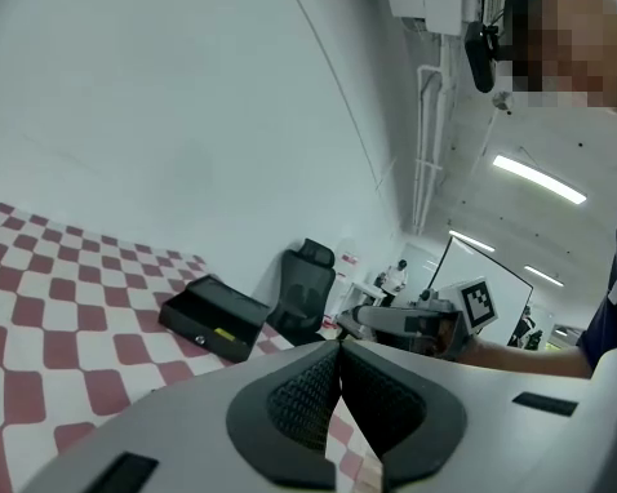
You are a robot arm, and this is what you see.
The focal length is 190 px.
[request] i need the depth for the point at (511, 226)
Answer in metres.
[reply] 2.968 m, roughly.
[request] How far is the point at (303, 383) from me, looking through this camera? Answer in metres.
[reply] Roughly 0.072 m.
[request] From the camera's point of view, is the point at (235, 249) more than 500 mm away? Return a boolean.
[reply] True
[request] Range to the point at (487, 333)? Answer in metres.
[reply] About 1.268 m from the camera.
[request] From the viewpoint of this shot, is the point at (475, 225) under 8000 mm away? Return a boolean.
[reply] True
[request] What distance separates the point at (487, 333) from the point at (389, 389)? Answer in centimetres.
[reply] Looks like 214.0 cm.
